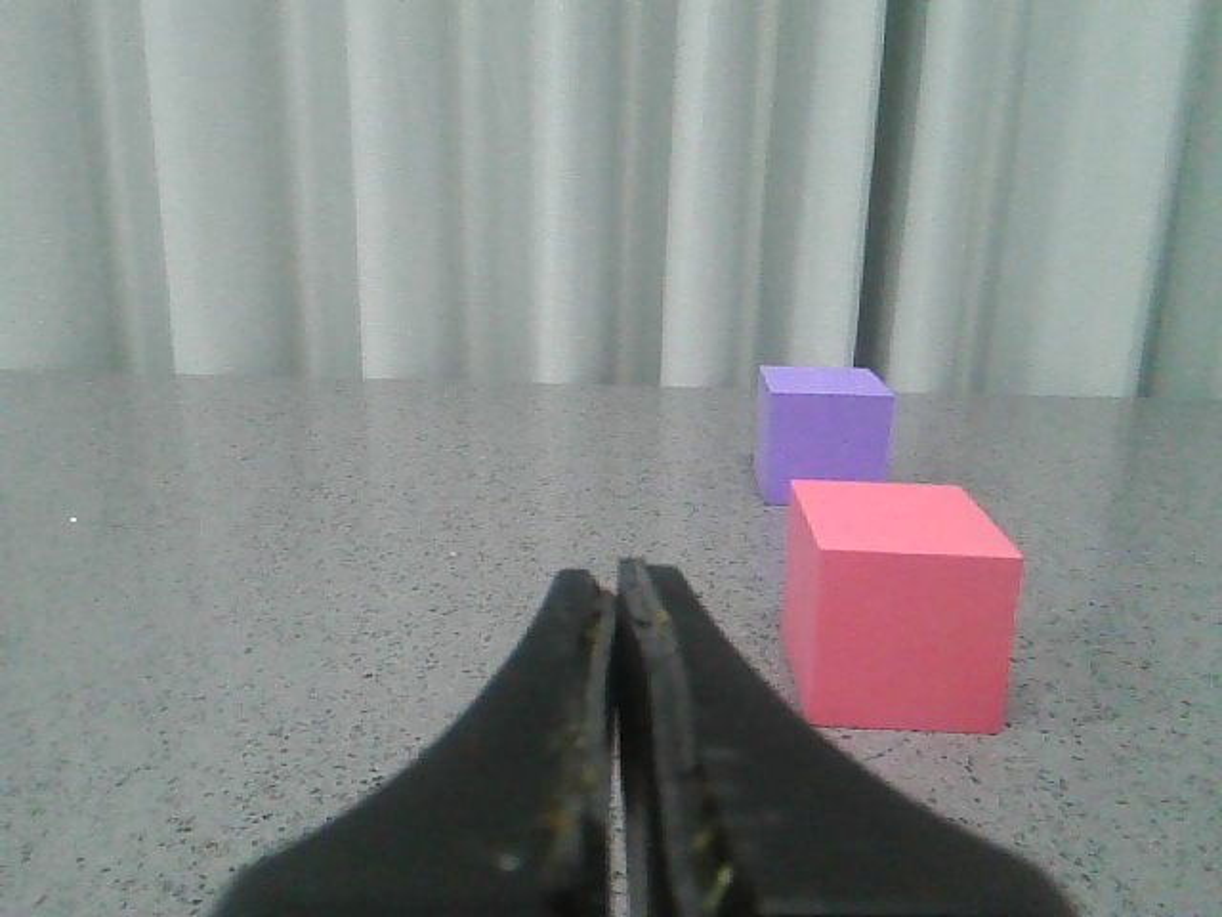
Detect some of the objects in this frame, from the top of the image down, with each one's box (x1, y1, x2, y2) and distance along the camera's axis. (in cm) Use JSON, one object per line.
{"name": "purple cube", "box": [754, 367, 894, 504], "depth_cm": 47.0}
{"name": "red cube", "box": [781, 480, 1023, 732], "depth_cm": 28.3}

